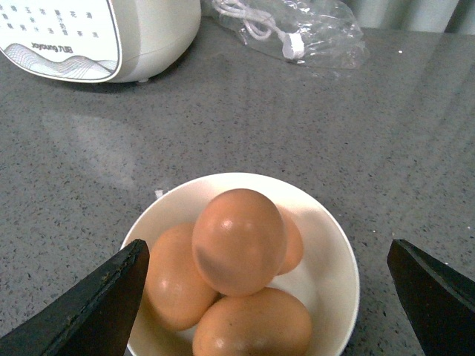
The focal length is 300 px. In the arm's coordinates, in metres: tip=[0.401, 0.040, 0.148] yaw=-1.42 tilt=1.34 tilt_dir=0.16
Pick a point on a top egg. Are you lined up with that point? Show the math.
Top egg: pixel (240, 237)
Where the gripper would land if lowered vertically: (258, 296)
Gap right in the image ~ -0.007 m
Gap up in the image ~ 0.012 m
Image right, in the arm's axes = (cos(yaw), sin(yaw)) = (cos(-1.42), sin(-1.42)) = (0.150, -0.989)
Image up, in the arm's axes = (-sin(yaw), cos(yaw)) = (0.989, 0.150)
Move = gap right * image right + gap up * image up = -0.007 * (0.150, -0.989) + 0.012 * (0.989, 0.150) = (0.011, 0.009) m
Target = tip + move = (0.401, 0.040) + (0.011, 0.009) = (0.412, 0.049) m
Length of the move = sqrt(0.011**2 + 0.009**2) = 0.014 m
Lined up (within 0.02 m)? 0.014 < 0.02, so yes
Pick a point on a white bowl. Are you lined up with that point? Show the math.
White bowl: pixel (323, 281)
Where the gripper would land if lowered vertically: (258, 296)
Gap right in the image ~ 0.037 m
Gap up in the image ~ 0.022 m
Image right, in the arm's axes = (cos(yaw), sin(yaw)) = (cos(-1.42), sin(-1.42)) = (0.150, -0.989)
Image up, in the arm's axes = (-sin(yaw), cos(yaw)) = (0.989, 0.150)
Move = gap right * image right + gap up * image up = 0.037 * (0.150, -0.989) + 0.022 * (0.989, 0.150) = (0.027, -0.033) m
Target = tip + move = (0.401, 0.040) + (0.027, -0.033) = (0.428, 0.007) m
Length of the move = sqrt(0.027**2 + (-0.033)**2) = 0.043 m
Lined up (within 0.02 m)? 0.043 >= 0.02, so no
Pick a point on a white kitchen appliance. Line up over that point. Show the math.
White kitchen appliance: pixel (87, 41)
Where the gripper would land if lowered vertically: (258, 296)
Gap right in the image ~ -0.150 m
Gap up in the image ~ 0.229 m
Image right, in the arm's axes = (cos(yaw), sin(yaw)) = (cos(-1.42), sin(-1.42)) = (0.150, -0.989)
Image up, in the arm's axes = (-sin(yaw), cos(yaw)) = (0.989, 0.150)
Move = gap right * image right + gap up * image up = -0.150 * (0.150, -0.989) + 0.229 * (0.989, 0.150) = (0.204, 0.183) m
Target = tip + move = (0.401, 0.040) + (0.204, 0.183) = (0.605, 0.223) m
Length of the move = sqrt(0.204**2 + 0.183**2) = 0.274 m
Lined up before moving (within 0.02 m)? 0.274 >= 0.02, so no
